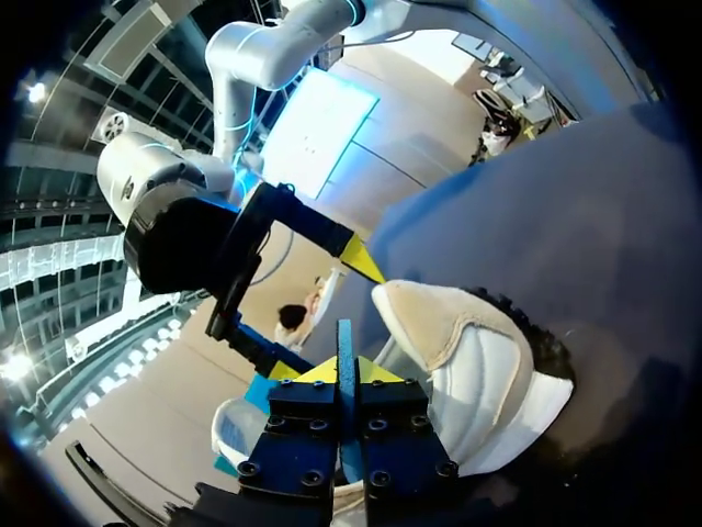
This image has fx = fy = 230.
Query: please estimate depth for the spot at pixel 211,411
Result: 5.7 feet
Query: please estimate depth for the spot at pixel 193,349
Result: 6.7 feet
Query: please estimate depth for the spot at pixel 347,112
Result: 5.0 feet
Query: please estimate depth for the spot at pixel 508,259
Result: 0.6 feet
